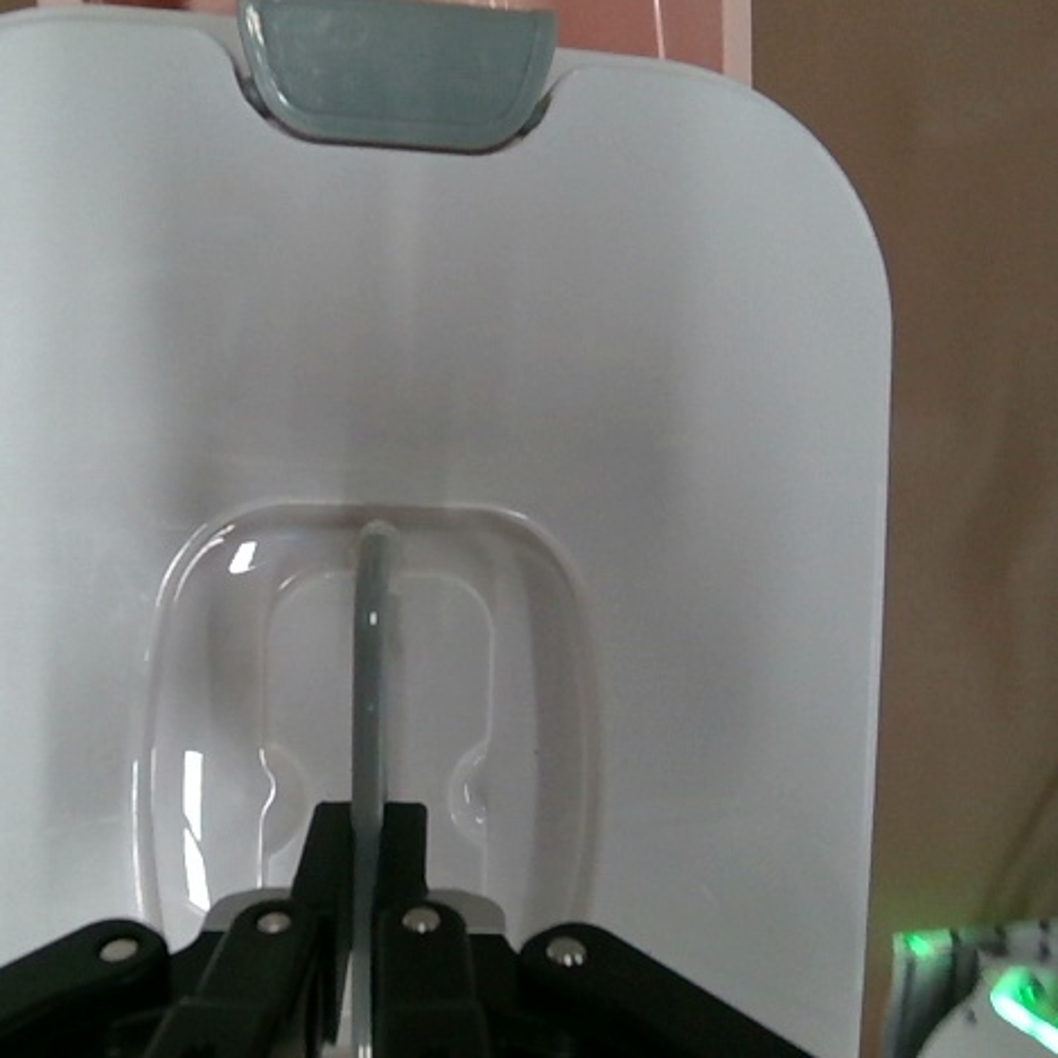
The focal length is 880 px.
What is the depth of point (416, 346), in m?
0.17
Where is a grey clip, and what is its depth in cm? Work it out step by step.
Position in the image: (348, 66)
Endpoints: (246, 57), (542, 87)
Size in pixels = √((542 - 246)² + (87 - 57)²) = 298 px
Physical size ≈ 5.4 cm
Distance from the camera = focal length · physical size / size in pixels = 880 · 5.4 / 298 = 15.9 cm
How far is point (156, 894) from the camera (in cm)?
18.5
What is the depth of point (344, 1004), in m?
0.13
